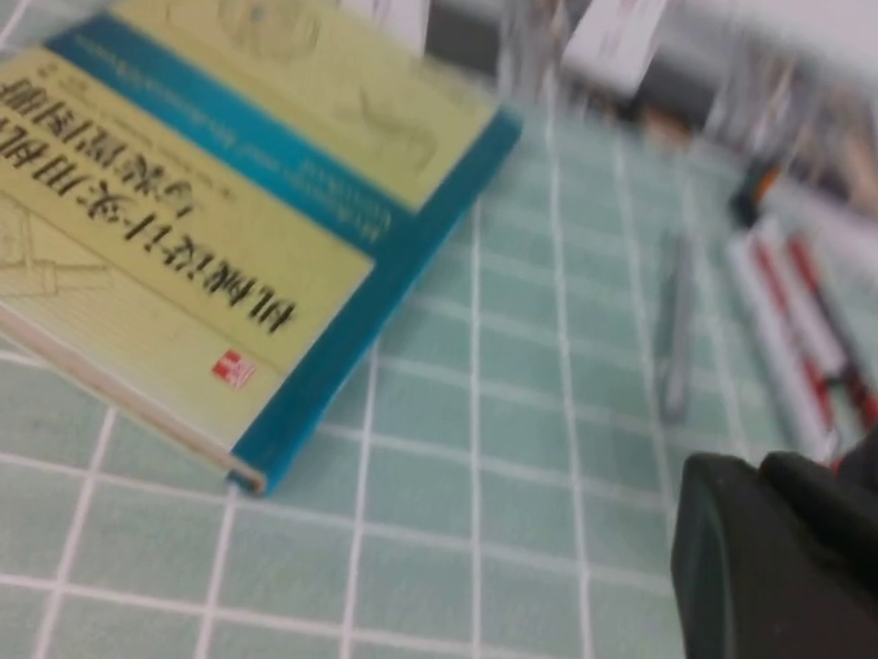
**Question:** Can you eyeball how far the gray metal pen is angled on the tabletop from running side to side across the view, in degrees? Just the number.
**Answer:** 76

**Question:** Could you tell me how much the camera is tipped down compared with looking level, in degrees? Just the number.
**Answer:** 51

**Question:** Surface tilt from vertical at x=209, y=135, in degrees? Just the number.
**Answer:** 88

